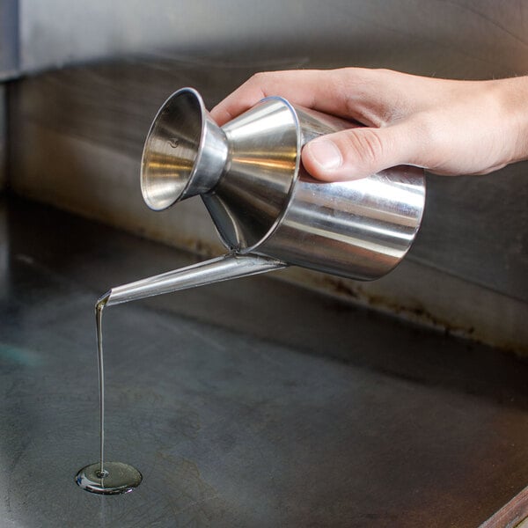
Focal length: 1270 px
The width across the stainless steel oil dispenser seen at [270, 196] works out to 8.4 centimeters.
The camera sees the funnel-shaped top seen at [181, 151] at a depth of 62.8 centimeters.
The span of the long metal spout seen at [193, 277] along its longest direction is 9.3 centimeters.
